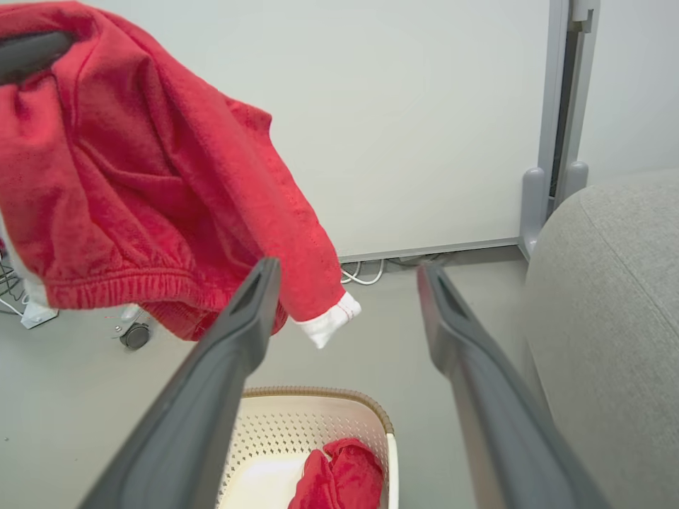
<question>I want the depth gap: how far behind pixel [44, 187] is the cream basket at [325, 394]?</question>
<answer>About 13.3 in.</answer>
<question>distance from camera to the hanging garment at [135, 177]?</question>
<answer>About 5.6 in.</answer>
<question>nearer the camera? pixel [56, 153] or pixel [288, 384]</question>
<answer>Pixel [56, 153].</answer>
